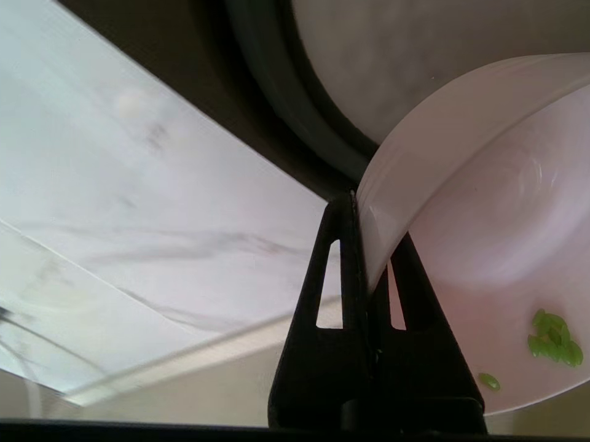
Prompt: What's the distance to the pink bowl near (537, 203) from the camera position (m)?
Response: I'd say 0.155m.

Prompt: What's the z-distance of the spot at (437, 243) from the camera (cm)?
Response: About 16.4cm from the camera.

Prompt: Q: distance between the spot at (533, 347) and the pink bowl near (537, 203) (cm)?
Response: About 5.8cm.

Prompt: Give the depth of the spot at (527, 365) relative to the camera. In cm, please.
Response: The depth is 15.3cm.

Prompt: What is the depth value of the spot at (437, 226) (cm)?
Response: The spot at (437, 226) sits about 16.0cm away.

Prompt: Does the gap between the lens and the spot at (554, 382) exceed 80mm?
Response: Yep

